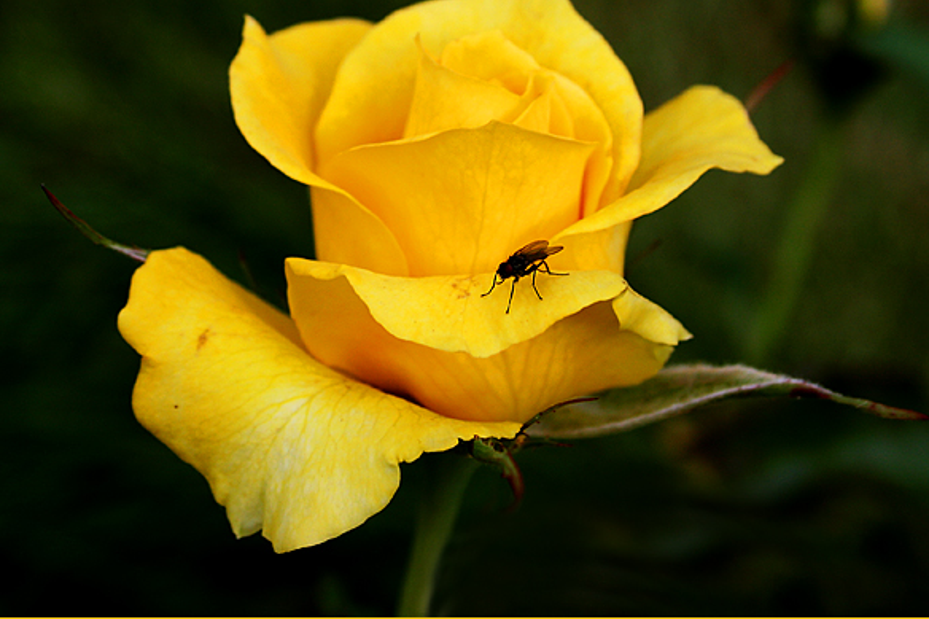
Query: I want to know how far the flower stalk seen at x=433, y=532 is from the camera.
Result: Roughly 16 cm.
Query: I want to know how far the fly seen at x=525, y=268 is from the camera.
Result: Roughly 14 cm.
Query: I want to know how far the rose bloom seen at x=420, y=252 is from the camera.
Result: Roughly 15 cm.
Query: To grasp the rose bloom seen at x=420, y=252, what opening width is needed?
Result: Roughly 6 cm.
